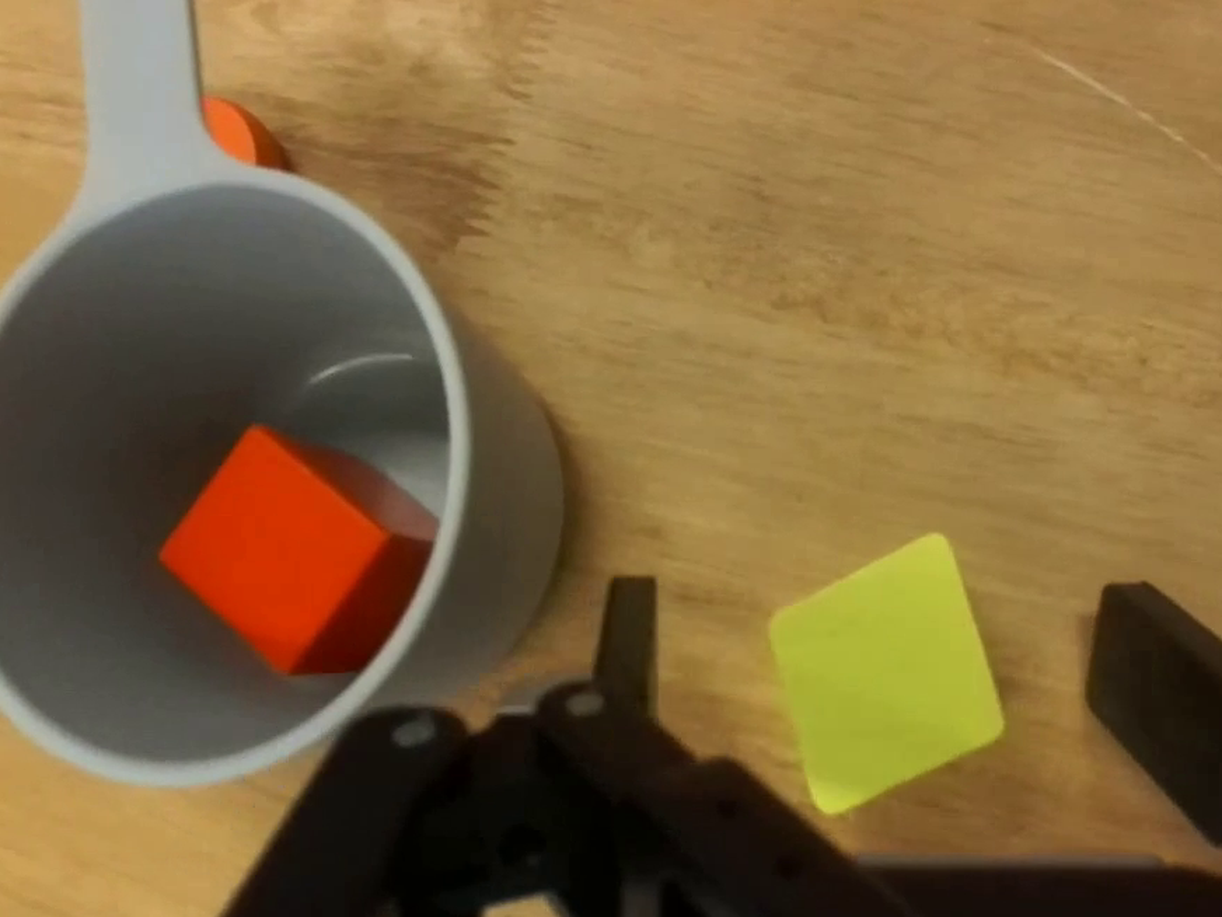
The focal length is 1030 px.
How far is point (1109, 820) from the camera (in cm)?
16.4
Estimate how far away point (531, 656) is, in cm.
19.0
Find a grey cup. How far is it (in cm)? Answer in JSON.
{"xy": [505, 491], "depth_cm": 14.6}
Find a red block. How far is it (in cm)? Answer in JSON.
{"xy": [269, 547], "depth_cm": 15.8}
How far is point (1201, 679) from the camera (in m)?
0.130
